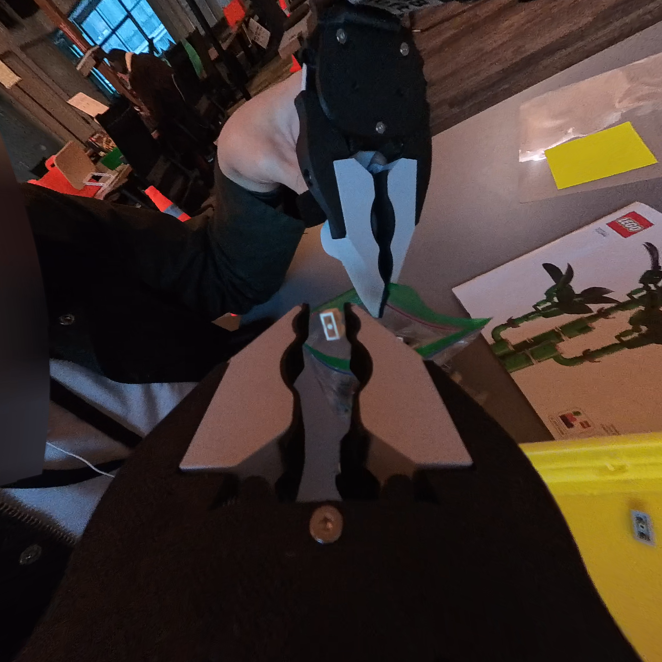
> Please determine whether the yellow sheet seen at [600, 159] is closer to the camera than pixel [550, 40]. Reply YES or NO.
YES
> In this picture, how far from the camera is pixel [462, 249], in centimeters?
About 32.6 centimeters
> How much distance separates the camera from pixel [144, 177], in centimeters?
About 207.2 centimeters
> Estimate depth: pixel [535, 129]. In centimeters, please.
About 36.9 centimeters
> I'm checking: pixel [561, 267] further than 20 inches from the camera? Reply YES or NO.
NO
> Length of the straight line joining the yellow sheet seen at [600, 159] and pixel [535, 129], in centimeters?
About 10.6 centimeters
